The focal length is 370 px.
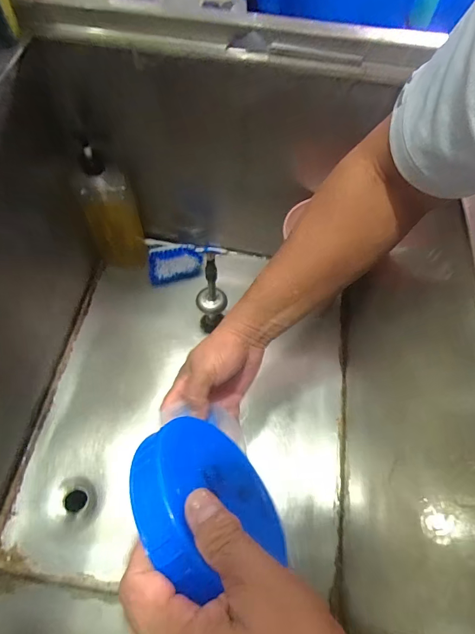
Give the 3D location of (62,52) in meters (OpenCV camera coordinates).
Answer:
(-0.234, -0.352, 0.494)

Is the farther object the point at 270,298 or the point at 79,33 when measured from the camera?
the point at 79,33

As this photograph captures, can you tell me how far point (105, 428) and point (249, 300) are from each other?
398 millimetres

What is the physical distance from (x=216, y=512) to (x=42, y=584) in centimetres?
48.9

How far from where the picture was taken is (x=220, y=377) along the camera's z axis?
363 mm

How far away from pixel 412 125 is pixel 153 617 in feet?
1.116

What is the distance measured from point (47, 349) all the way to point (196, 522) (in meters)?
0.572

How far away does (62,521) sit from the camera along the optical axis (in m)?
0.548

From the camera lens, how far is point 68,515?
55.3 centimetres

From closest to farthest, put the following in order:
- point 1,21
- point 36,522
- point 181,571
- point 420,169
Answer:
point 181,571, point 420,169, point 1,21, point 36,522

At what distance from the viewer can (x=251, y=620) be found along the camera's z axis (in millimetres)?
152

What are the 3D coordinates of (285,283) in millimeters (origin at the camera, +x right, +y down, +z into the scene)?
(48, -33, 367)

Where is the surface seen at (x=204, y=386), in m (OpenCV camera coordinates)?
(-0.032, 0.067, 0.356)

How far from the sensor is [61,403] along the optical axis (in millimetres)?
633

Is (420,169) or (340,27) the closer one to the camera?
(420,169)

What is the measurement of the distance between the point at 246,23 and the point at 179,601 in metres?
0.556

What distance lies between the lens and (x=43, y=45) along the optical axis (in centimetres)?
48.2

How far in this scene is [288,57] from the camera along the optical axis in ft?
1.502

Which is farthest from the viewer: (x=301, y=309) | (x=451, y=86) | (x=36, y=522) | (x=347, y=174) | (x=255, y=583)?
(x=36, y=522)

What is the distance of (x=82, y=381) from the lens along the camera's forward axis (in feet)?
2.154

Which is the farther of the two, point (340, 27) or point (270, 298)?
point (340, 27)

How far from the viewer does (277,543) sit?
243 mm

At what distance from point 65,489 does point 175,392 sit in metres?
0.335
